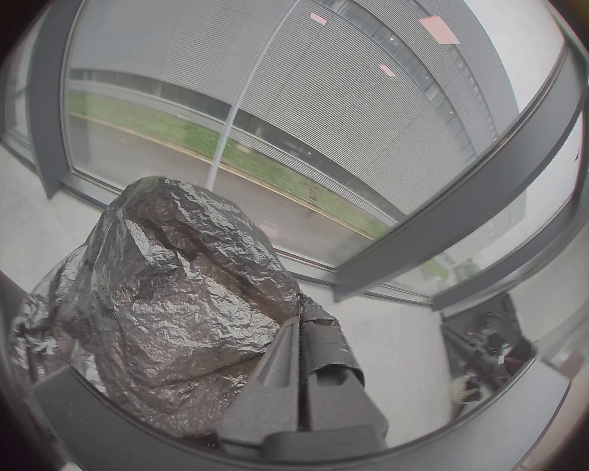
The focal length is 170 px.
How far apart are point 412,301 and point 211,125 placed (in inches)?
63.01

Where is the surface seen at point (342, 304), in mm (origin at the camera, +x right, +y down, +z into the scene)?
(238, 346, 784)

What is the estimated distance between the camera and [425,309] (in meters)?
1.231

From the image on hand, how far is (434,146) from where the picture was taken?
0.346 metres

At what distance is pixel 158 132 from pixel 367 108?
1.704 ft

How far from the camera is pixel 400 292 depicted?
1.065m

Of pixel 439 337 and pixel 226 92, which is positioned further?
pixel 439 337

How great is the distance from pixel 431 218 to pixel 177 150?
0.822 meters

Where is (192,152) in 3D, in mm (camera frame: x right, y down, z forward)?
(-276, -223, 384)

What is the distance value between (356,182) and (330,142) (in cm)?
15.0

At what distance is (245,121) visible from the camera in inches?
13.08

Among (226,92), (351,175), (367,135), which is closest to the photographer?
(226,92)

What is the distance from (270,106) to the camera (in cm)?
30.7

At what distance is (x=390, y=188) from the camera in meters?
0.474

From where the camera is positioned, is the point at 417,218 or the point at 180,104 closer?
the point at 180,104

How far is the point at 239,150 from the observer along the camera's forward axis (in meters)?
0.392

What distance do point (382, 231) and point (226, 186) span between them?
59.9 centimetres

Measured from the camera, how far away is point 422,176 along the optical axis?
0.429 meters

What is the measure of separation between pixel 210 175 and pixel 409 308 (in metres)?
1.506

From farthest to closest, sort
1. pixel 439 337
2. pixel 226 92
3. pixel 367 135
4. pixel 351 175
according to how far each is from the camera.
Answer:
pixel 439 337
pixel 351 175
pixel 367 135
pixel 226 92

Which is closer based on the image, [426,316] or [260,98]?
[260,98]

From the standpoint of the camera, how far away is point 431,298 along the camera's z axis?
1318 mm

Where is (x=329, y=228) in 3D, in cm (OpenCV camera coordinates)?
(13.2, -2.7, 62.5)
